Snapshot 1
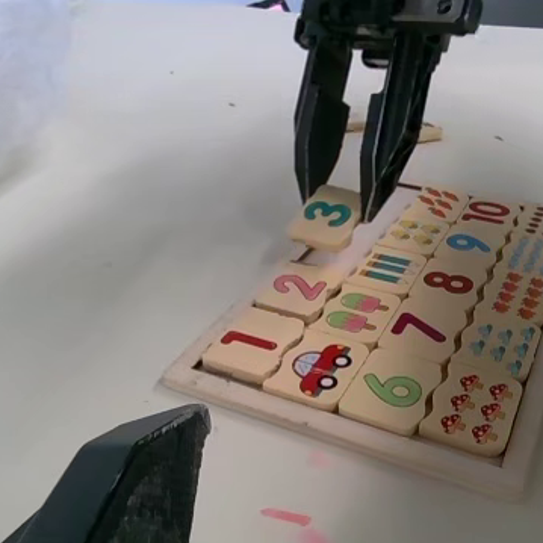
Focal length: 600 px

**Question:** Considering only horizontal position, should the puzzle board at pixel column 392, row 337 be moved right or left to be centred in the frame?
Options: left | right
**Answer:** left

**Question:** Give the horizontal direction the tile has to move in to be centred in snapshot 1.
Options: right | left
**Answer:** left

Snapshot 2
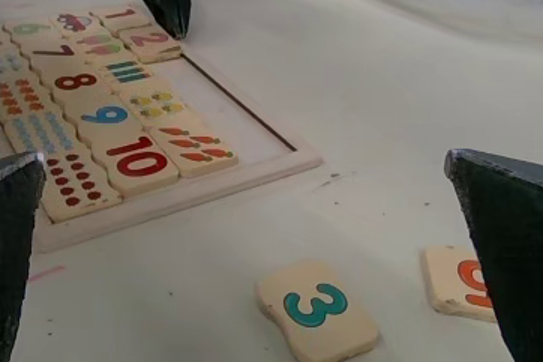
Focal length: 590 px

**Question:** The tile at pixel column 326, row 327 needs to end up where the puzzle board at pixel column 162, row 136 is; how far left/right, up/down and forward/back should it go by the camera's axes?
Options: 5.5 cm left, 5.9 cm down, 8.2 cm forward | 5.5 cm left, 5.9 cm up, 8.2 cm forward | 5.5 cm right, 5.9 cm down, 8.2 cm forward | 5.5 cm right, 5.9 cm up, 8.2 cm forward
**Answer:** 5.5 cm left, 5.9 cm up, 8.2 cm forward

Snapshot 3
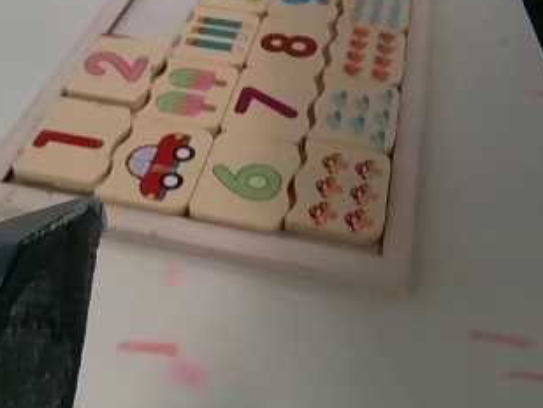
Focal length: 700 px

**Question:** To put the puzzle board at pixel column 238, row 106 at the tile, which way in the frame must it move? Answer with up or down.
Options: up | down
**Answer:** down

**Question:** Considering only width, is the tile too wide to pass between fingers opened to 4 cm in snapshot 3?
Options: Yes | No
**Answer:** No

